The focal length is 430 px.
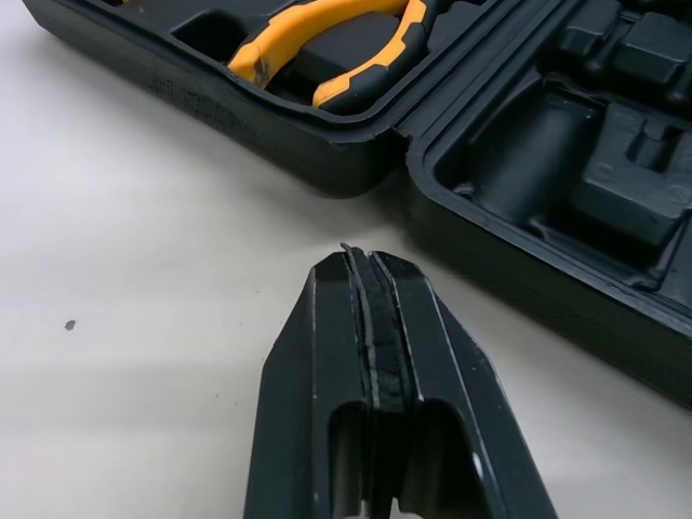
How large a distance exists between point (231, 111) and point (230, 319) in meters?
0.07

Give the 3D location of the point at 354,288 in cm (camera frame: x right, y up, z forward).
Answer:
(0.2, -0.5, 7.2)

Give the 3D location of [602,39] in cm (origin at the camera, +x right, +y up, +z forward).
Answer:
(9.1, 7.7, 14.7)

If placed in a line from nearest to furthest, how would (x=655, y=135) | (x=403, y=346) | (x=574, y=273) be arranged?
(x=403, y=346) → (x=574, y=273) → (x=655, y=135)

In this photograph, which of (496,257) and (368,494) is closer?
(368,494)

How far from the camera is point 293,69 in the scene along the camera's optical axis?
0.15 metres

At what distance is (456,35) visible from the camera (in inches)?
5.67

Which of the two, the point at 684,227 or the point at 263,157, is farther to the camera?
the point at 263,157

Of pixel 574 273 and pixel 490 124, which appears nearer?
pixel 574 273

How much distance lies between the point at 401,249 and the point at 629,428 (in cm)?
7.0

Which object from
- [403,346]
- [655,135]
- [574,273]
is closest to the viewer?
[403,346]

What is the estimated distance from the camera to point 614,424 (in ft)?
0.31

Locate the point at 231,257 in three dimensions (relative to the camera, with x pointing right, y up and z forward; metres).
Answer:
(-0.033, 0.000, 0.125)

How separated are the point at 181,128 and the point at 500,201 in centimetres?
11.4

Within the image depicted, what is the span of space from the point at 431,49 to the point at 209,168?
84mm

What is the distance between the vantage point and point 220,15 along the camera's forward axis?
0.16 m

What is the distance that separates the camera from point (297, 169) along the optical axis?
135mm

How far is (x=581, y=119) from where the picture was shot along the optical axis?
0.14 m

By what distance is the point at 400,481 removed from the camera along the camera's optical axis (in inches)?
2.43

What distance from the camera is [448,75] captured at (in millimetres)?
132

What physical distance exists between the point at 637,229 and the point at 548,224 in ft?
0.07

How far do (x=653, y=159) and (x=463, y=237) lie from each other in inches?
2.55

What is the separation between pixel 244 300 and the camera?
0.391 ft
